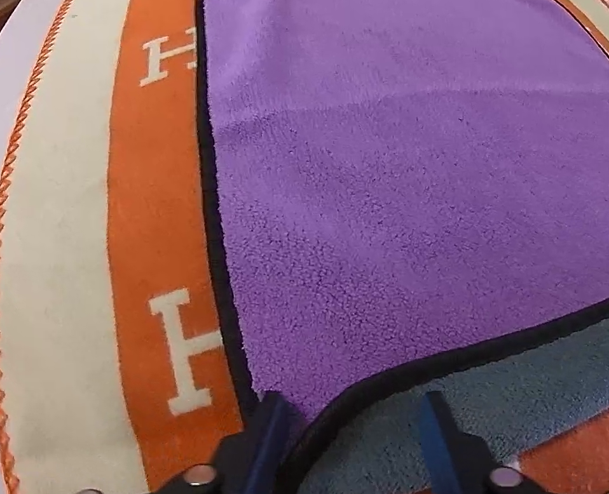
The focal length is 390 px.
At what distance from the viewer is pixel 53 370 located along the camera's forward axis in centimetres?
13.4

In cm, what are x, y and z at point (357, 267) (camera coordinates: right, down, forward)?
(1.9, 0.7, 14.3)

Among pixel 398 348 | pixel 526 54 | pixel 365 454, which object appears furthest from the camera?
pixel 526 54

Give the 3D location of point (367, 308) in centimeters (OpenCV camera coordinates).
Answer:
(2.2, 2.2, 13.6)

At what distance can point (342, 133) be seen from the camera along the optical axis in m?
0.168

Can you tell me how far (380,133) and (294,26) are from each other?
0.309ft

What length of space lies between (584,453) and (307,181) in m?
0.161

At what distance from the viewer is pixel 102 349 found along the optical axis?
137 mm

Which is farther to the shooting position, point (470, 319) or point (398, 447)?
point (470, 319)

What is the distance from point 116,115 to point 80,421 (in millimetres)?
152

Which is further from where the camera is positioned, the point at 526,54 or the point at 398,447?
the point at 526,54

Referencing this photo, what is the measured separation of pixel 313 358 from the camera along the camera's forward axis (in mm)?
130

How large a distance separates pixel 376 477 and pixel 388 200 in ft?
0.340

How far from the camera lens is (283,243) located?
14.7cm

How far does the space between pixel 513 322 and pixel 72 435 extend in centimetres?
18.0

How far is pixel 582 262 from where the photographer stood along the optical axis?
0.140 metres

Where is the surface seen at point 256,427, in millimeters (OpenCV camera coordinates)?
(-13, 46, 93)

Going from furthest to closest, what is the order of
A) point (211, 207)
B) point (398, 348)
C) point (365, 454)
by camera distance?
point (211, 207)
point (398, 348)
point (365, 454)

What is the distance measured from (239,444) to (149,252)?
0.308 ft

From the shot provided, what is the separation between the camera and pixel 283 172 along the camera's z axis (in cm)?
16.0

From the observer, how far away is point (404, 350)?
0.130 meters

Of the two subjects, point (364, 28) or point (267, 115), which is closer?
point (267, 115)

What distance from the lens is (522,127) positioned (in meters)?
0.171
